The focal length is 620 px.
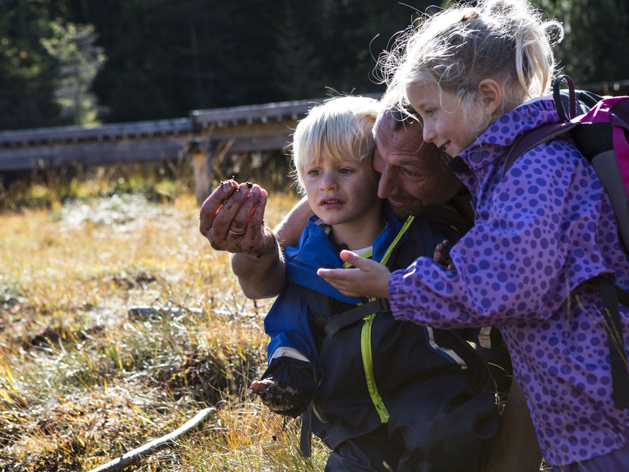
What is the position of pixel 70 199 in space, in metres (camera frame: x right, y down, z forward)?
(-3.55, -0.53, 8.94)

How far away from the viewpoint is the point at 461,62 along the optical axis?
1630mm

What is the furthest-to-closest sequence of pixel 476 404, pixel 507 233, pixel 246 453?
pixel 246 453 → pixel 476 404 → pixel 507 233

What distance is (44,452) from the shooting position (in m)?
2.57

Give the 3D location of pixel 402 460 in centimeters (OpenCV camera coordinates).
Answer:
(26, 67, 184)

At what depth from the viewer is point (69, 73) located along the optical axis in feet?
80.1

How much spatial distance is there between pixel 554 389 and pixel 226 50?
31969 mm

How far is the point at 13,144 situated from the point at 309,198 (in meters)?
8.45

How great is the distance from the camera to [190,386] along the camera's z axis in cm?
289

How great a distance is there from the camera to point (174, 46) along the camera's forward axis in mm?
31578

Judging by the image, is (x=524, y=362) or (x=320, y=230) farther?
(x=320, y=230)

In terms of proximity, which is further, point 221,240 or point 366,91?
point 366,91

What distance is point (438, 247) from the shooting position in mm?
1868

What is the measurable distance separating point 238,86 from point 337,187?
2926 cm

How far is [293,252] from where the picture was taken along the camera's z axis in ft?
7.11

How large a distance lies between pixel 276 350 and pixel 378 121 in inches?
32.2

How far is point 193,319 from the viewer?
3162 millimetres

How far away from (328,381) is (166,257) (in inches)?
122

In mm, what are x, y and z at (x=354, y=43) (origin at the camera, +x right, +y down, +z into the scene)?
(1869, -8917, 28594)

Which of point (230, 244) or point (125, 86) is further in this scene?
point (125, 86)

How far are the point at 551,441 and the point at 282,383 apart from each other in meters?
0.78

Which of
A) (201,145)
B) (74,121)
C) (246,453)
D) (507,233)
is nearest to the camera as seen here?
(507,233)

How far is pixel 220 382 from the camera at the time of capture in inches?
115
